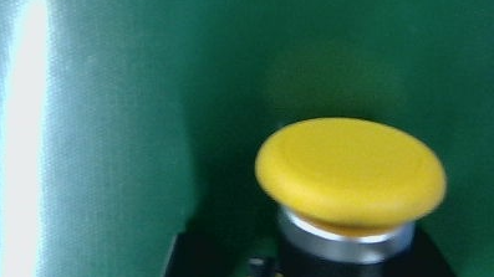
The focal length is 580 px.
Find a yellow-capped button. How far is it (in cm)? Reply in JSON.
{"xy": [356, 177], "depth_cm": 11.6}
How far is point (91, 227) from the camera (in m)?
0.15
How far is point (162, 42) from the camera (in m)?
0.14
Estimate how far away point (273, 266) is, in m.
0.13
